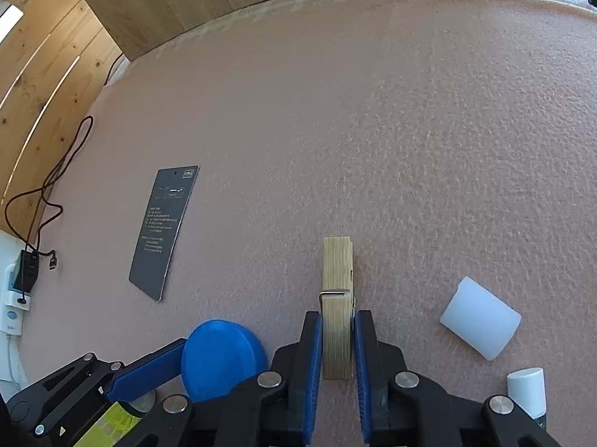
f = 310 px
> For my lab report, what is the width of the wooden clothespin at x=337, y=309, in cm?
approx. 1.4 centimetres
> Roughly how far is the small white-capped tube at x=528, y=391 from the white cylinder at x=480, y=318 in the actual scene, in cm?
approx. 3.6 centimetres
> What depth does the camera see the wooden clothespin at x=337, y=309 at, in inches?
approx. 4.9 inches
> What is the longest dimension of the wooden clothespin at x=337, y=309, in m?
approx. 0.063 metres
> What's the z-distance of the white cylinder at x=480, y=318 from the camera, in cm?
approx. 10.5 centimetres
